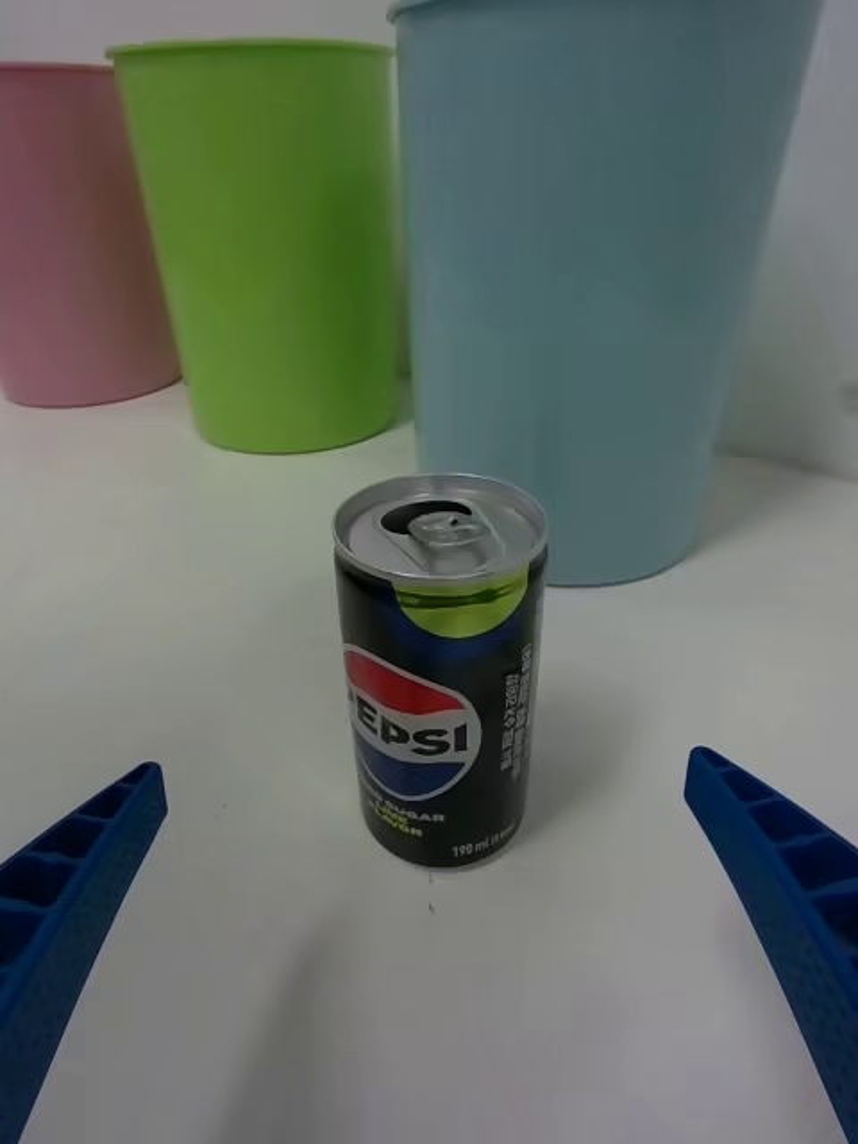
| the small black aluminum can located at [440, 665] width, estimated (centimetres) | 4.9 |
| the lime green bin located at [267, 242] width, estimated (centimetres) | 14.6 |
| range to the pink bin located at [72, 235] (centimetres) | 48.7 |
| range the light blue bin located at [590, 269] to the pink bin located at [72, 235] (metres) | 0.408 |
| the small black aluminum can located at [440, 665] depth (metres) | 0.163 |
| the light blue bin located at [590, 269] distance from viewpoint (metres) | 0.249 |
